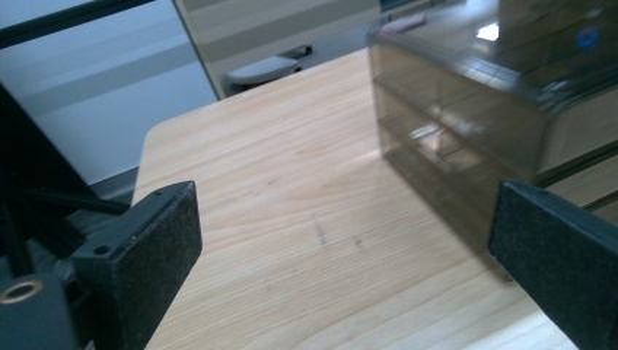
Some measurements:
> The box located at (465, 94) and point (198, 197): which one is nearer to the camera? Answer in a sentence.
In the comparison between the box located at (465, 94) and point (198, 197), the closer to the camera is the box located at (465, 94).
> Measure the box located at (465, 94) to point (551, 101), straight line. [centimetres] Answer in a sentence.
A straight line from the box located at (465, 94) to point (551, 101) would be 3.6 cm long.
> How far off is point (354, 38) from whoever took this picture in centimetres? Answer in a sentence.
The estimated depth of point (354, 38) from the camera is 202.6 cm.
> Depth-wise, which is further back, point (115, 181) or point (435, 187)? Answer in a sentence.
Of point (115, 181) and point (435, 187), the one sitting further away is point (115, 181).
